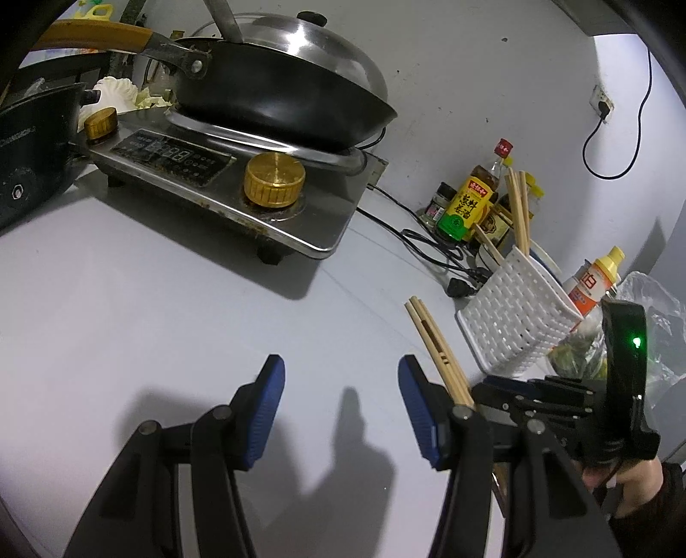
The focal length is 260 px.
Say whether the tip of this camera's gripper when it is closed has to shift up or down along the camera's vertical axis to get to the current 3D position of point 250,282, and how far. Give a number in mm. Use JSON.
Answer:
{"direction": "up", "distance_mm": 43}

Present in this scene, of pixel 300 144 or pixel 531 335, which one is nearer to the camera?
pixel 531 335

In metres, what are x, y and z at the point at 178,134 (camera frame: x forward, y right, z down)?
(0.181, -0.153, -0.149)

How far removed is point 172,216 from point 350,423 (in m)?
0.247

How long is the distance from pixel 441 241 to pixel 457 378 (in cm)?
35.4

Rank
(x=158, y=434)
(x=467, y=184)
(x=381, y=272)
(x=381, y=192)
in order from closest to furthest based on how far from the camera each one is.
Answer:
(x=158, y=434) → (x=381, y=272) → (x=467, y=184) → (x=381, y=192)

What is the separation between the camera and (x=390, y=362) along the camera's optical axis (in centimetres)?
20.8

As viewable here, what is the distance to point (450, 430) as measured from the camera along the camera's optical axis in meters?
0.072

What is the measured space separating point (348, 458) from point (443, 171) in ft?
1.996

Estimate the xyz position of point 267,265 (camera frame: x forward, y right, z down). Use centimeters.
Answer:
(23.1, -6.5, -2.5)

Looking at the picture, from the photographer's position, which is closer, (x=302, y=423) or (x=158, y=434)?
(x=158, y=434)

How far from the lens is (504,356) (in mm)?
231

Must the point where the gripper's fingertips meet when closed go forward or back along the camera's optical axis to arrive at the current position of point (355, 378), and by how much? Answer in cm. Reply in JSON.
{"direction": "forward", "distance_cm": 5.1}

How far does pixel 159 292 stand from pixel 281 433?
12.8cm

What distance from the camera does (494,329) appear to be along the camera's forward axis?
0.816ft

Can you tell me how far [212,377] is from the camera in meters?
0.136

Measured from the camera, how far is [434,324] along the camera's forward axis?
26.4 cm

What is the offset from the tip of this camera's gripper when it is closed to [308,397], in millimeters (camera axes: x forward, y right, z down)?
(25, -19, 31)

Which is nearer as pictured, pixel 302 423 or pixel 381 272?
pixel 302 423

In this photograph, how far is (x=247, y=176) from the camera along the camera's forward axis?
145 millimetres

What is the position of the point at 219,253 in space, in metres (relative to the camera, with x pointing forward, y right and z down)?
(0.213, -0.106, -0.034)

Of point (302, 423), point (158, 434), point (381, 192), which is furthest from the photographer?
point (381, 192)

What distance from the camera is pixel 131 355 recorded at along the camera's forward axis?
0.117 meters

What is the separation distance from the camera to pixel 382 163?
0.550 m

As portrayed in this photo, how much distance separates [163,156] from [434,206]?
19.82 inches

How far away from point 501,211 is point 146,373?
0.656 m

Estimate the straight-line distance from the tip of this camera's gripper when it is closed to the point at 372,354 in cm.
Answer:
8.1
